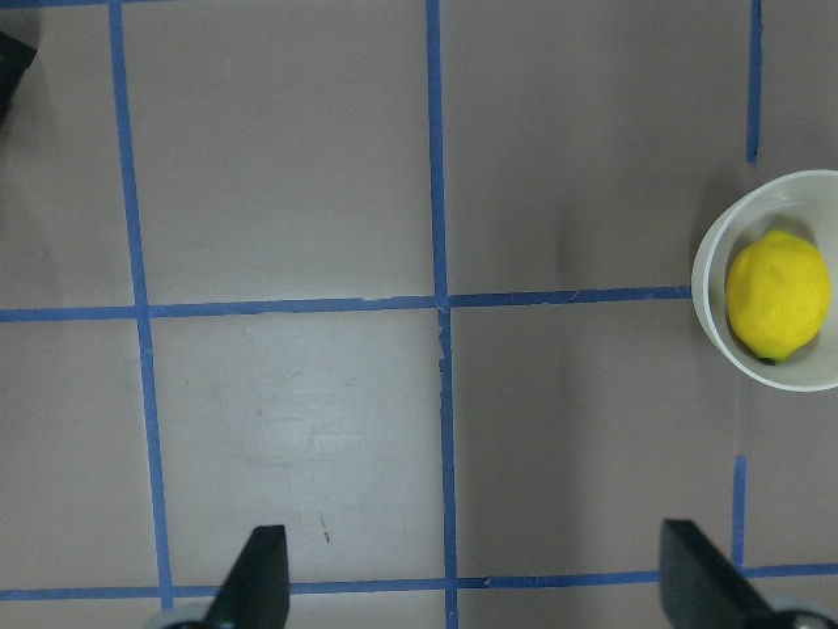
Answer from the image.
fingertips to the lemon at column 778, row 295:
36.1 centimetres
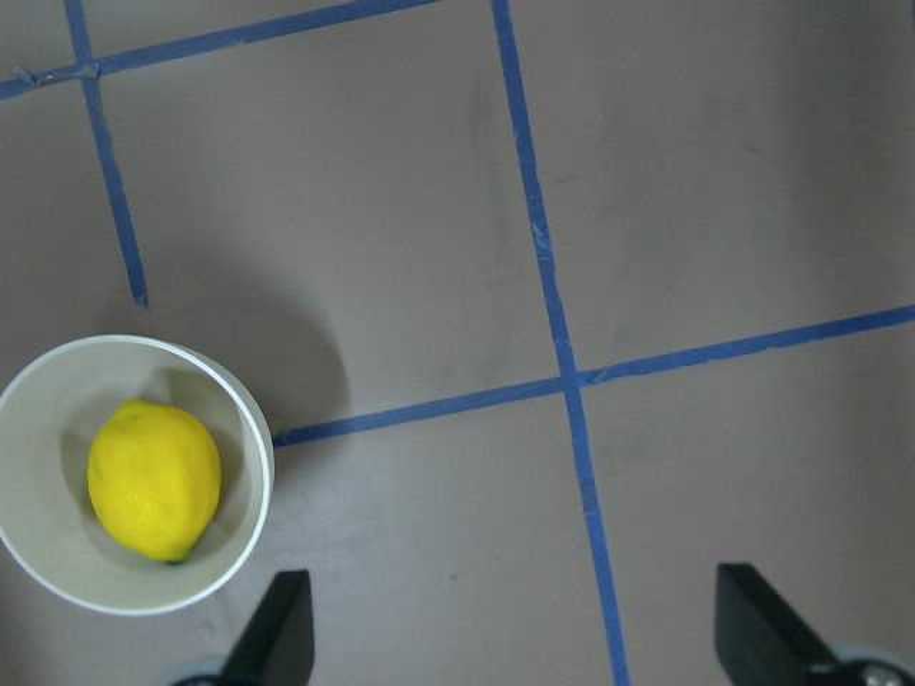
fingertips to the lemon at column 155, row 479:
26.5 centimetres
